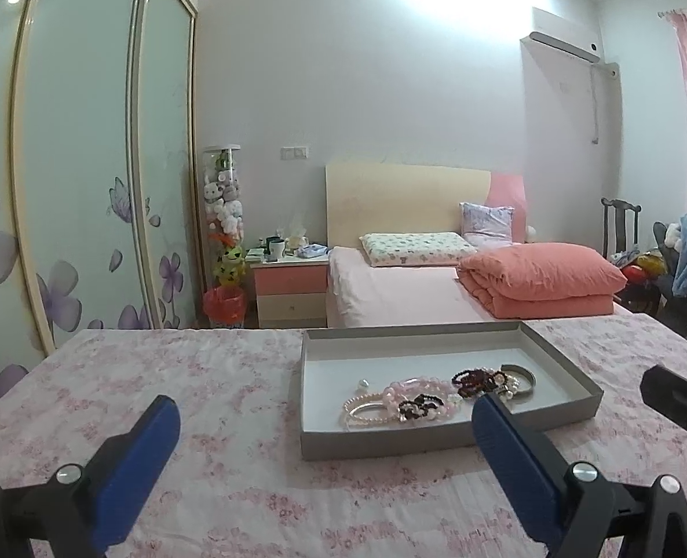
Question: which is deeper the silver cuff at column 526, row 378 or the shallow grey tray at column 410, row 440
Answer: the silver cuff

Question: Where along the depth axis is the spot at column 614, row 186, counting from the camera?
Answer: about 2.54 m

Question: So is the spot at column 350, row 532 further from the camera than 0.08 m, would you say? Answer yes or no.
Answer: yes

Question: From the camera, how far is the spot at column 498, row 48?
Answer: about 2.14 m

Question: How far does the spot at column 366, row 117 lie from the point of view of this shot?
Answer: about 2.22 m

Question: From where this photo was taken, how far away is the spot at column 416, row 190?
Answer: about 2.32 m

